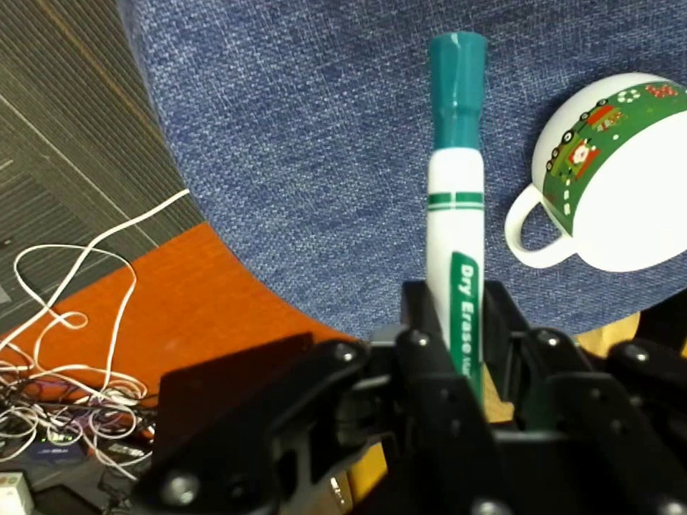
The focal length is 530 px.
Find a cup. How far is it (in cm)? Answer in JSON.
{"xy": [667, 190], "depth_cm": 33.9}
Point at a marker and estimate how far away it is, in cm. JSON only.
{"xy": [456, 175], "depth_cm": 15.9}
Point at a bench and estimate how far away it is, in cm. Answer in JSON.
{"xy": [294, 157], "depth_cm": 35.7}
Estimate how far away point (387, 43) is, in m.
0.323
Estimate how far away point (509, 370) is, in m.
0.128
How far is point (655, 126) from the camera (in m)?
0.295
